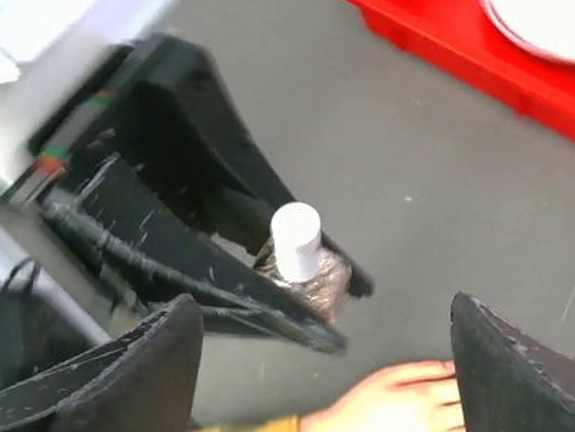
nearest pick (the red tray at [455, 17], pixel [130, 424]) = Pixel [130, 424].
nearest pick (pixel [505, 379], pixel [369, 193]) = Pixel [505, 379].
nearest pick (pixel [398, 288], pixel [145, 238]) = Pixel [145, 238].
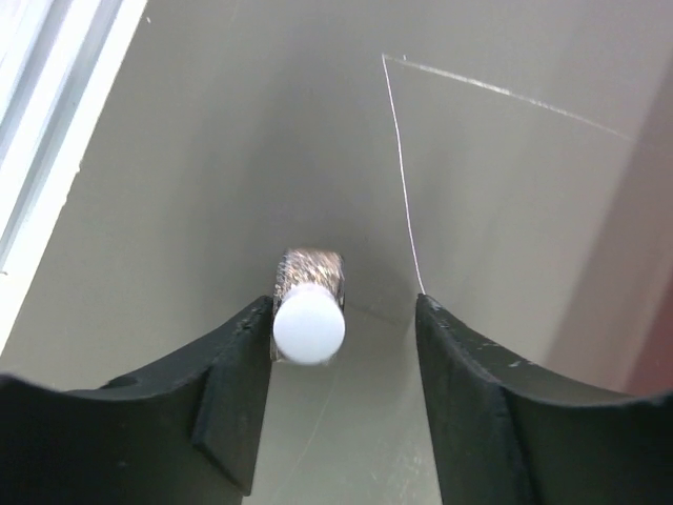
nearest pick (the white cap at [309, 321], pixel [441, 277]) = The white cap at [309, 321].
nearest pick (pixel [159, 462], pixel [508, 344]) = Pixel [159, 462].
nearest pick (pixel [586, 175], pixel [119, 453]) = Pixel [119, 453].
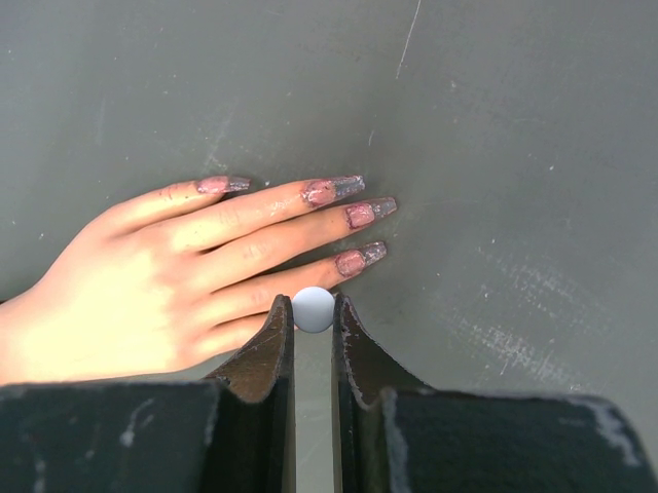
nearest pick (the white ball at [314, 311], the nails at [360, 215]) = The white ball.
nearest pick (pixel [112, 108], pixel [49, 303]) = Pixel [49, 303].
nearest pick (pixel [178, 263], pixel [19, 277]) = Pixel [178, 263].
